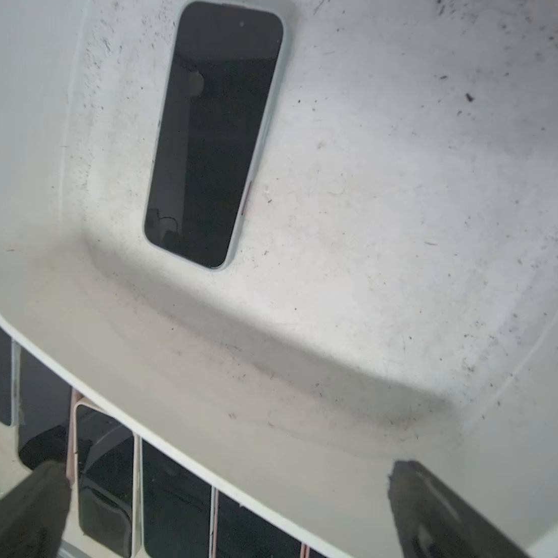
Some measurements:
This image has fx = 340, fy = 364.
Only counting the approach direction, the phone seen at (229, 43) is forward of the fingertip plane by 179 mm.
For the arm to point straight at the phone seen at (229, 43), its up/down shift in the gripper's own frame is 110 mm up.
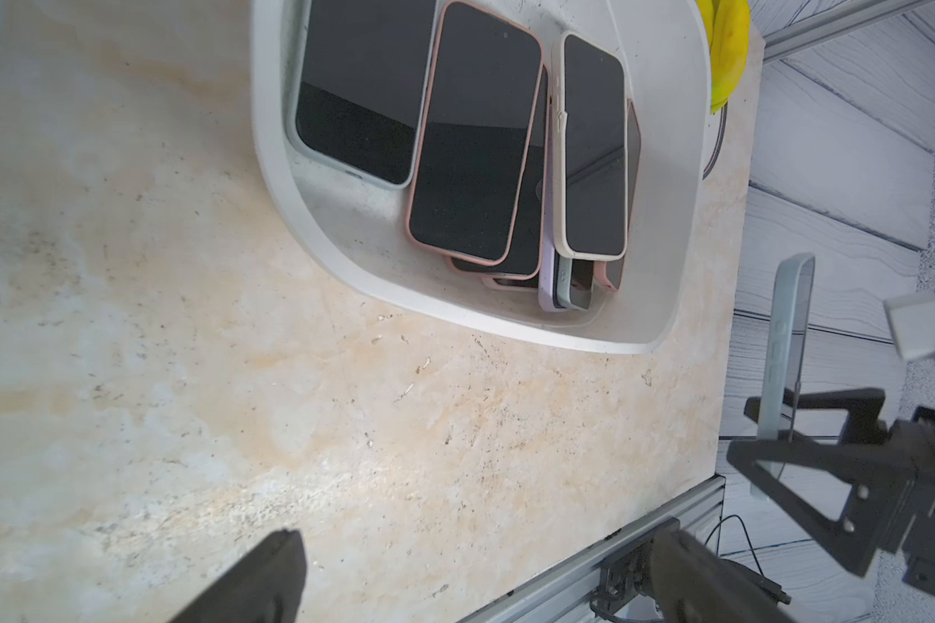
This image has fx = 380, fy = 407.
Only counting the approach direction, the pink-cased phone seen at (482, 261) is forward of the fingertip plane by 193 mm.
For the arm to point straight at the pink-cased phone seen at (482, 261), its up/down shift in the gripper's own frame is 6 mm up.
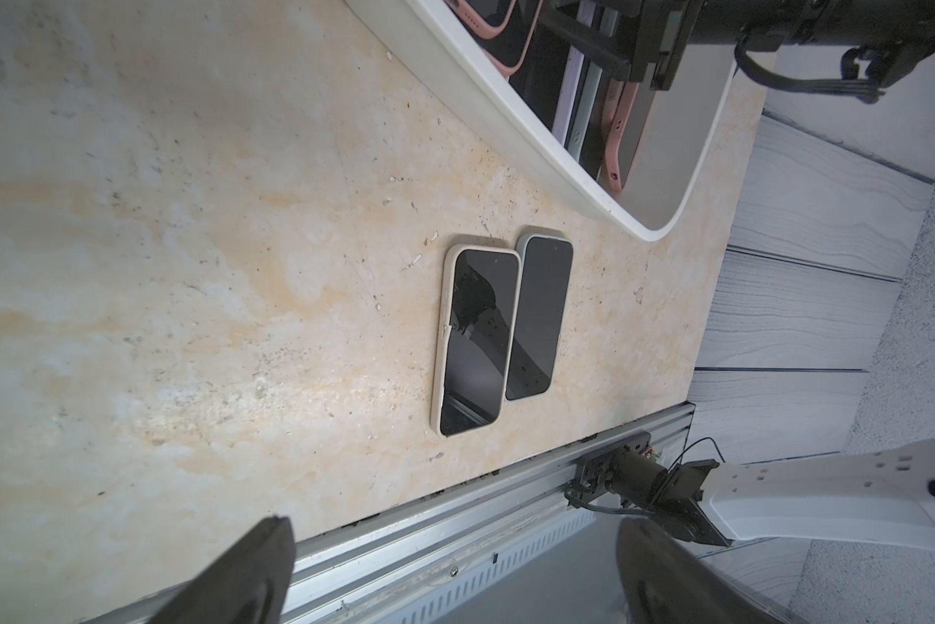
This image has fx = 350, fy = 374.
Only counting the approach direction, the pink phone seen at (482, 18) is forward of the fingertip plane by 214 mm.
For the arm to point straight at the pink phone seen at (482, 18), its up/down shift in the gripper's own frame is 150 mm up.
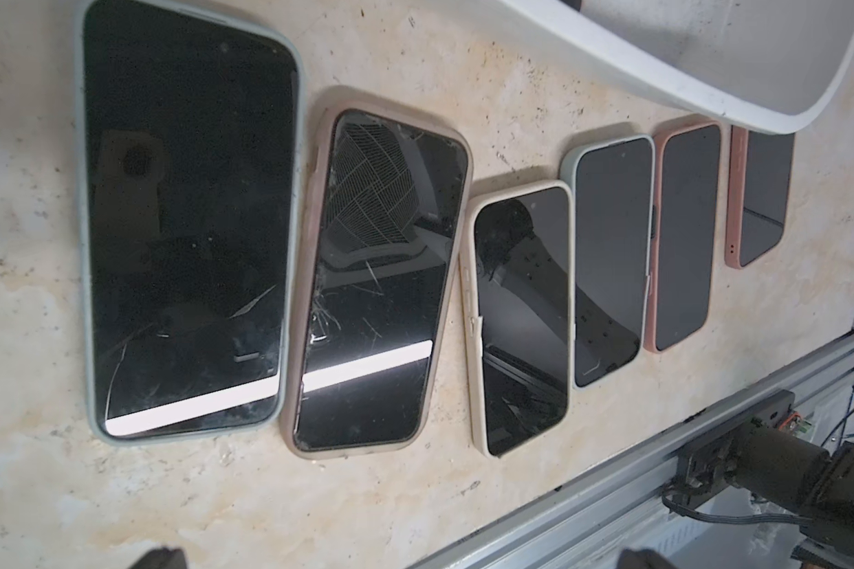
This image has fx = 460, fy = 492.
Only counting the approach direction, the phone seen at (190, 86) is forward of the fingertip plane by 115 mm.
For the arm to point straight at the phone seen at (190, 86), its up/down shift in the gripper's own frame is 77 mm up.
